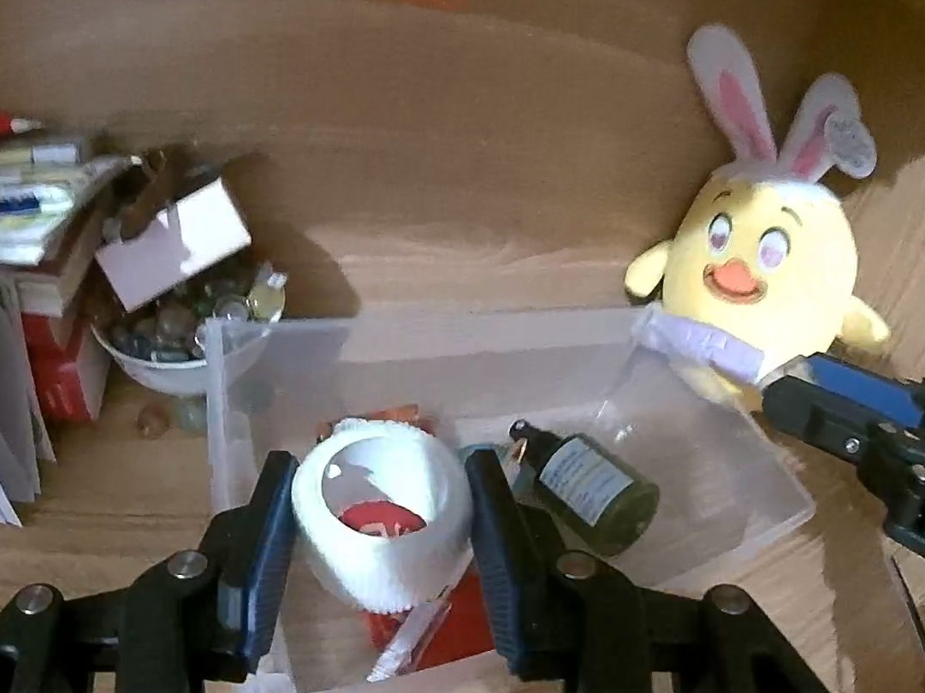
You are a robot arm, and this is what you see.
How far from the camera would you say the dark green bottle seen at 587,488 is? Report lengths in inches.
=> 8.5 in
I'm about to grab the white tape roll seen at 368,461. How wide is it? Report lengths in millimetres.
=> 34 mm
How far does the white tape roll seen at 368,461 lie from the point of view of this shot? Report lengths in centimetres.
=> 11.6 cm
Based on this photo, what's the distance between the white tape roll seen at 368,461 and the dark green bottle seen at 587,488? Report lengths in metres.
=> 0.144 m
